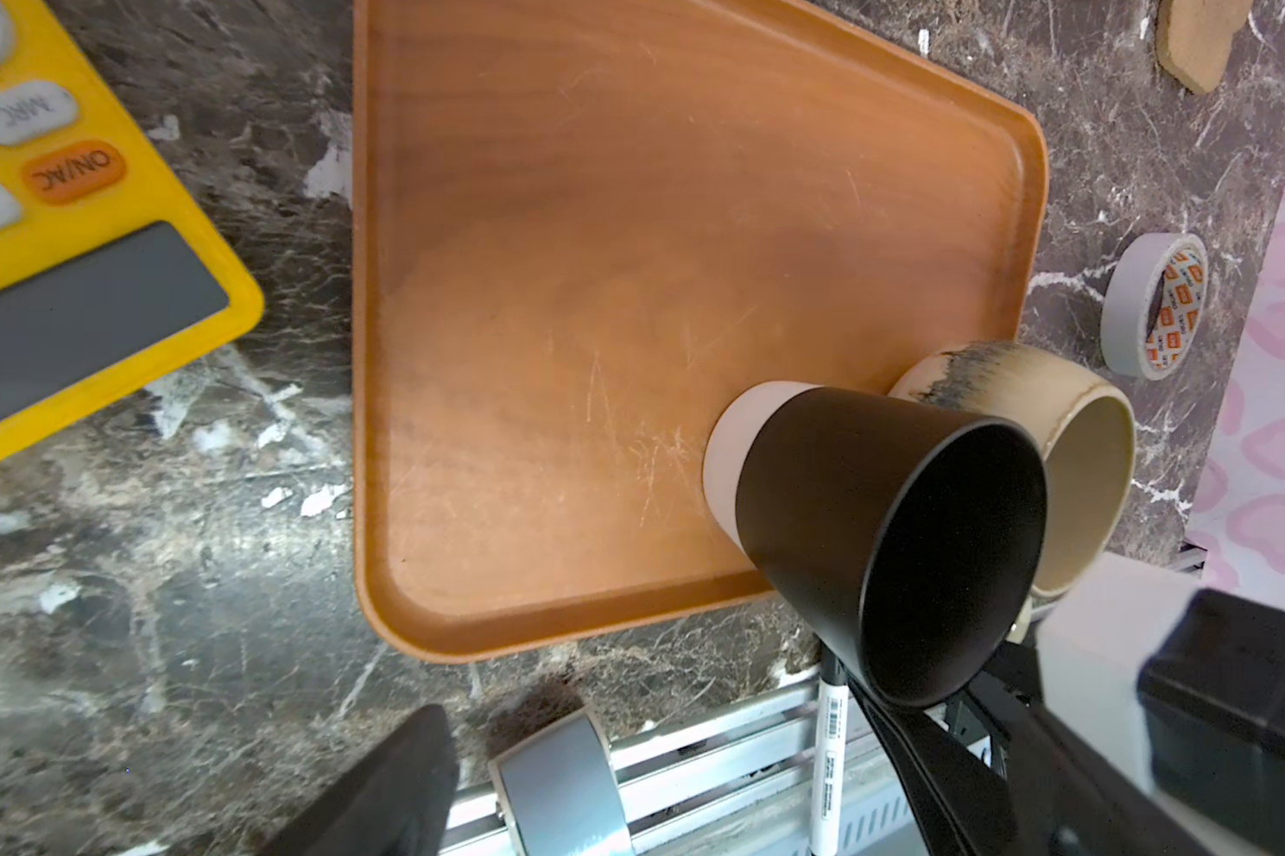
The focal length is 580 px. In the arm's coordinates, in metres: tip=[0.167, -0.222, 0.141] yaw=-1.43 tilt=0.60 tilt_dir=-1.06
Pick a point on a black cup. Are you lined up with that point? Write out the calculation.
Black cup: pixel (877, 500)
Going straight down, the gripper lands at: (514, 477)
Error right in the image ~ 0.078 m
Error up in the image ~ 0.007 m (measured parallel to the ground, though from here the point appears below the landing spot)
Image right, in the arm's axes = (cos(yaw), sin(yaw)) = (cos(-1.43), sin(-1.43)) = (0.140, -0.990)
Image up, in the arm's axes = (-sin(yaw), cos(yaw)) = (0.990, 0.140)
Move = error right * image right + error up * image up = 0.078 * (0.140, -0.990) + 0.007 * (0.990, 0.140) = (0.018, -0.076) m
Goal = tip + move = (0.167, -0.222) + (0.018, -0.076) = (0.185, -0.298) m
Distance to move = sqrt(0.018**2 + (-0.076)**2) = 0.078 m
Lined up (within 0.02 m)? 0.078 >= 0.02, so no
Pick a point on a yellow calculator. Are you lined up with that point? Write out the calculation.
Yellow calculator: pixel (83, 280)
Going straight down, the gripper lands at: (514, 477)
Error right in the image ~ -0.089 m
Error up in the image ~ 0.066 m
Image right, in the arm's axes = (cos(yaw), sin(yaw)) = (cos(-1.43), sin(-1.43)) = (0.140, -0.990)
Image up, in the arm's axes = (-sin(yaw), cos(yaw)) = (0.990, 0.140)
Move = error right * image right + error up * image up = -0.089 * (0.140, -0.990) + 0.066 * (0.990, 0.140) = (0.053, 0.097) m
Goal = tip + move = (0.167, -0.222) + (0.053, 0.097) = (0.220, -0.125) m
Distance to move = sqrt(0.053**2 + 0.097**2) = 0.111 m
Lined up (within 0.02 m)? 0.111 >= 0.02, so no
